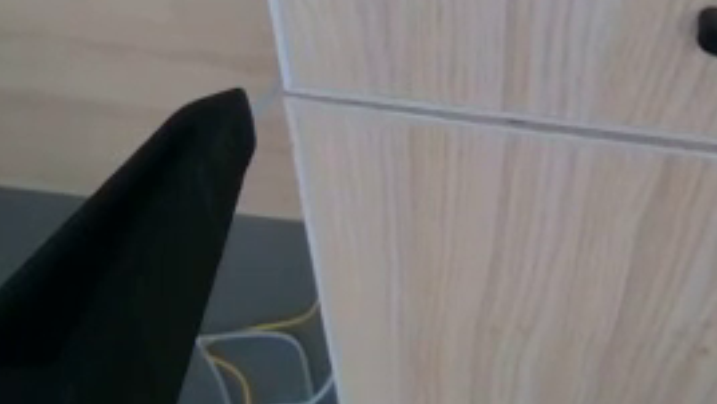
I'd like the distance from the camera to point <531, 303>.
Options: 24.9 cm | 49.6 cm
49.6 cm
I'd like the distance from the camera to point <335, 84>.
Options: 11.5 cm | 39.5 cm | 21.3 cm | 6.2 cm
39.5 cm
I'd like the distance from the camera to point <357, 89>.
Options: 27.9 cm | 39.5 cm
39.5 cm
